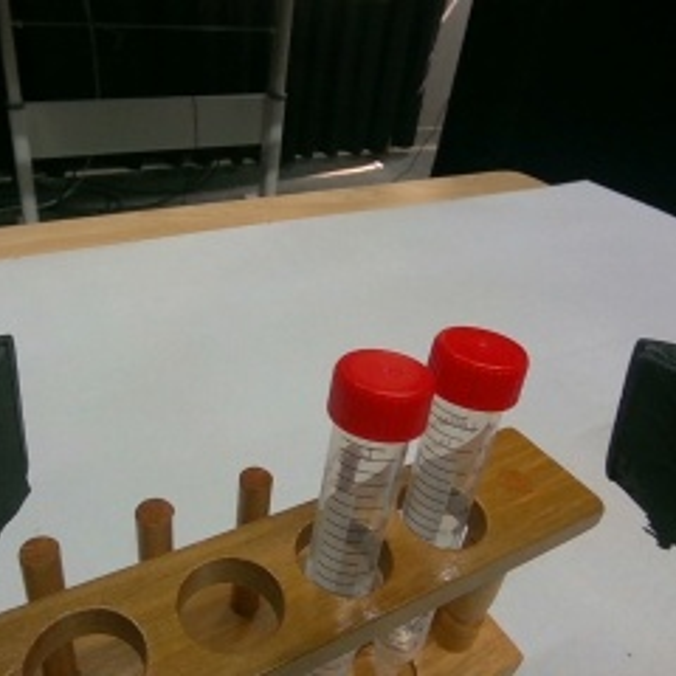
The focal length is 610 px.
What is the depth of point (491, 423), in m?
0.135
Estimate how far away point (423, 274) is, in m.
0.456
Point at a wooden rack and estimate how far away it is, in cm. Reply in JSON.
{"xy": [147, 621], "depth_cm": 12.5}
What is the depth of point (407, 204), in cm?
62.4
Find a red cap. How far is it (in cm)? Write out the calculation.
Position in the image: (381, 387)
Edge pixels: (333, 386), (430, 406)
Size in the image = sqrt((430 - 333)**2 + (406 - 386)**2) = 99 px
Physical size ~ 1.9 cm
Depth = focal length * physical size / size in the image = 610 * 1.9 / 99 = 11.7 cm
